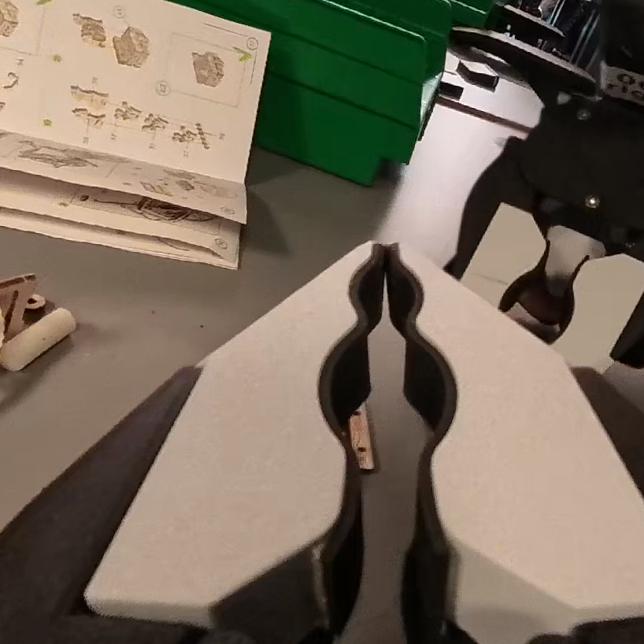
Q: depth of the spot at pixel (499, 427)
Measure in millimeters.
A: 83 mm from the camera.
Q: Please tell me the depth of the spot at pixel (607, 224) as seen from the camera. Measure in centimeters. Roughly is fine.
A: The spot at pixel (607, 224) sits about 24 cm away.
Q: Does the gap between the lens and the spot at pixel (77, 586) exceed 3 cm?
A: yep
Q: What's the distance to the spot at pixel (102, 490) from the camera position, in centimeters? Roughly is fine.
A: Depth: 8 cm.
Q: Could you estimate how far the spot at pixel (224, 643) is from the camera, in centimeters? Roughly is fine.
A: Roughly 6 cm.
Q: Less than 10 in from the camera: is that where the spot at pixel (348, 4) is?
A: nope
